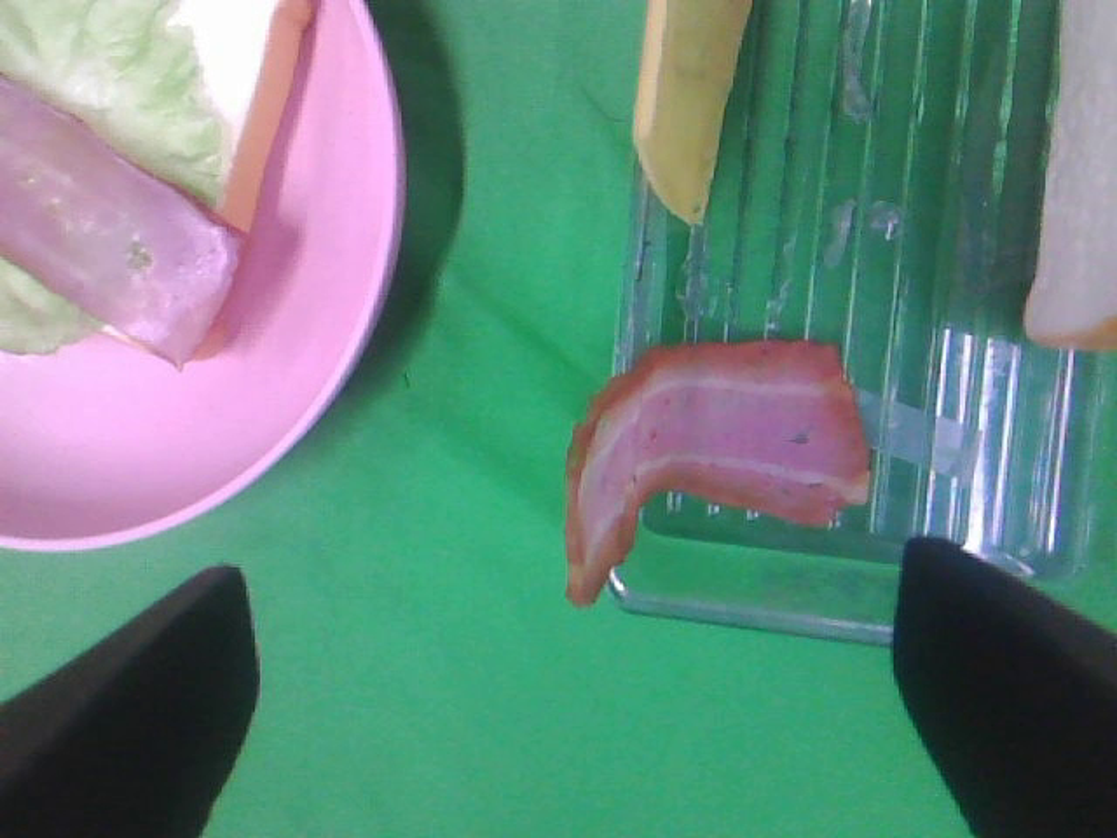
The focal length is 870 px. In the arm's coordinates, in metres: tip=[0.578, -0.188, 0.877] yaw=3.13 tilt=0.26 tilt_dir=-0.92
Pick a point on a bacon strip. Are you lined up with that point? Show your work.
Bacon strip: pixel (751, 426)
Spot straight below the gripper: (597, 501)
Gap right in the picture ≈ 0.035 m
Gap up in the picture ≈ 0.001 m
Picture right, in the arm's axes = (cos(yaw), sin(yaw)) = (cos(3.13), sin(3.13)) = (-1.000, 0.012)
Picture up, in the arm's axes = (-sin(yaw), cos(yaw)) = (-0.012, -1.000)
Move = gap right * picture right + gap up * picture up = 0.035 * (-1.000, 0.012) + 0.001 * (-0.012, -1.000) = (-0.035, -0.001) m
New position = tip + move = (0.578, -0.188) + (-0.035, -0.001) = (0.543, -0.189) m
Length of the move = sqrt((-0.035)^2 + (-0.001)^2) = 0.035 m
Lined up (within 0.02 m)? 0.035 >= 0.02, so no
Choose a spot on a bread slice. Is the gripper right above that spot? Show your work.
Bread slice: pixel (1072, 301)
Spot straight below the gripper: (597, 501)
Gap right in the picture ≈ 0.106 m
Gap up in the picture ≈ 0.038 m
Picture right, in the arm's axes = (cos(yaw), sin(yaw)) = (cos(3.13), sin(3.13)) = (-1.000, 0.012)
Picture up, in the arm's axes = (-sin(yaw), cos(yaw)) = (-0.012, -1.000)
Move = gap right * picture right + gap up * picture up = 0.106 * (-1.000, 0.012) + 0.038 * (-0.012, -1.000) = (-0.106, -0.037) m
New position = tip + move = (0.578, -0.188) + (-0.106, -0.037) = (0.472, -0.225) m
Length of the move = sqrt((-0.106)^2 + (-0.037)^2) = 0.112 m
Lined up (within 0.02 m)? 0.112 >= 0.02, so no
